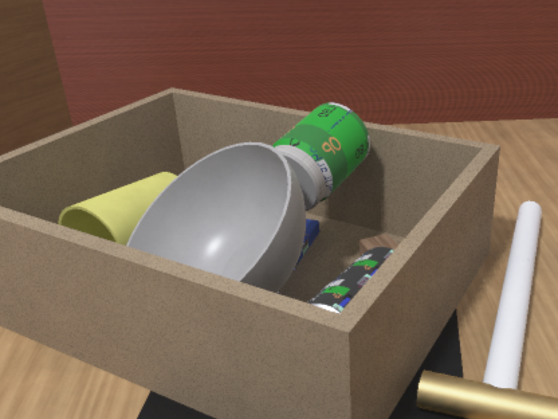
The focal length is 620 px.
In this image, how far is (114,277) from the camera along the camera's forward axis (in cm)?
45.2

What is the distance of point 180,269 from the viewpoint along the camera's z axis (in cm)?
42.0

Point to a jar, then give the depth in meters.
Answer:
(325, 149), 0.547 meters

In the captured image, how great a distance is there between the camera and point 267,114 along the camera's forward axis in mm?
687

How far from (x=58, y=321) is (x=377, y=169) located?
1.057ft

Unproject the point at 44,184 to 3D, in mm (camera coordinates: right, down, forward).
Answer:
(-221, -24, 640)

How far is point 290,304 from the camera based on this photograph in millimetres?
376

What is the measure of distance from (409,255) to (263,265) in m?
0.106

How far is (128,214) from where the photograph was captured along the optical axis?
591 millimetres

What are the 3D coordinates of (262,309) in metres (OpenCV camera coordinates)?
(-0.009, 0.060, 0.380)

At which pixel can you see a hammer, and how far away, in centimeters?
(505, 357), 44.9 centimeters

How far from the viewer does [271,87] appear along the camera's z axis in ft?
3.065

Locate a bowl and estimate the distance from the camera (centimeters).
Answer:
[230,216], 59.2 centimeters

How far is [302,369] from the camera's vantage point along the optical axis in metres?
0.384

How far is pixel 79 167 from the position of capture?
0.669 m
